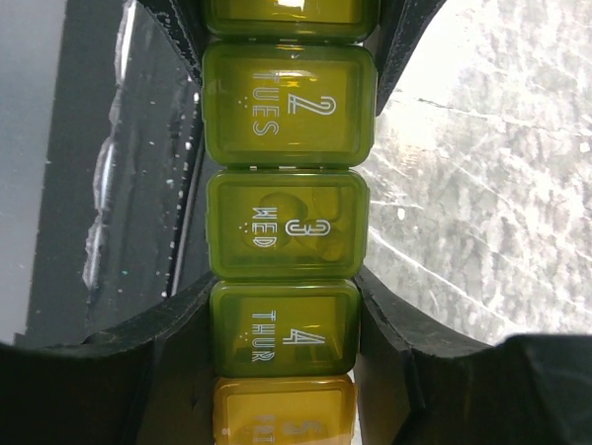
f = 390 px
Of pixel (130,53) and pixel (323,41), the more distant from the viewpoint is pixel (130,53).
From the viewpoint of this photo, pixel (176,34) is 3.4 inches away.
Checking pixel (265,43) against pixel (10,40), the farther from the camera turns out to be pixel (10,40).
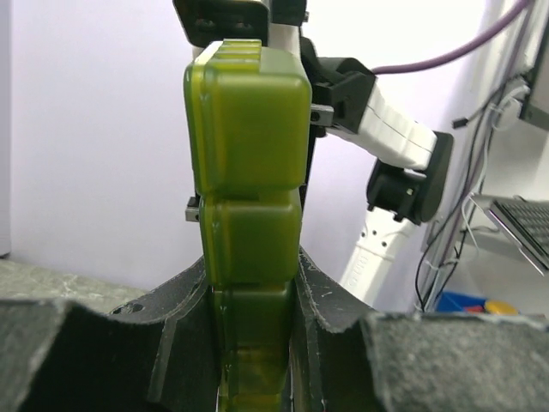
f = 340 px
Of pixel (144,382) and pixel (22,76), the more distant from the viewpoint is pixel (22,76).
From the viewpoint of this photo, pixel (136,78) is 28.2 inches away.
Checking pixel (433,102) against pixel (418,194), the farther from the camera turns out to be pixel (433,102).
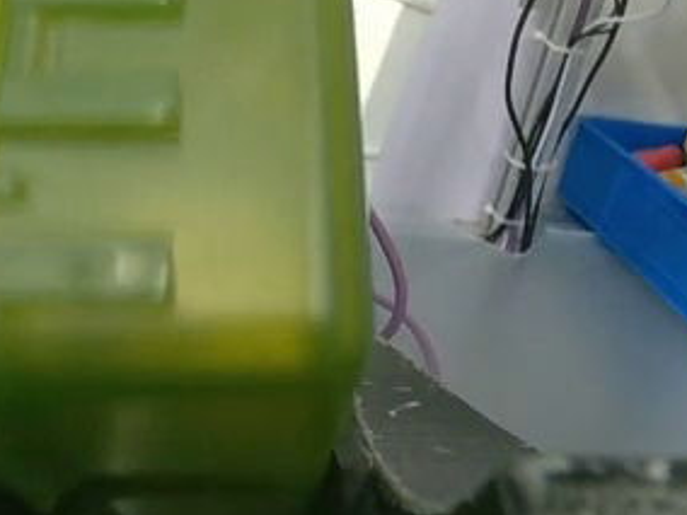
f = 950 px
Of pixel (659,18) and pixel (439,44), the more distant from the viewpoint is pixel (659,18).
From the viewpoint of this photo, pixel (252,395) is 2.4 inches away.
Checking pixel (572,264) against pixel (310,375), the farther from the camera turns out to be pixel (572,264).
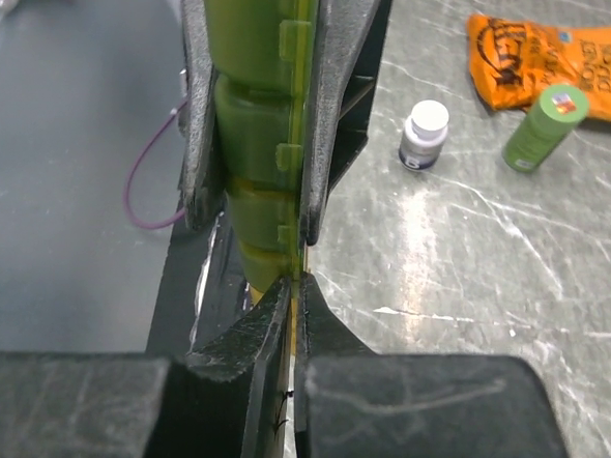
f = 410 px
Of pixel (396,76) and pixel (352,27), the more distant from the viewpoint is pixel (396,76).
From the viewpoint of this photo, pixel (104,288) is 19.6 inches away.
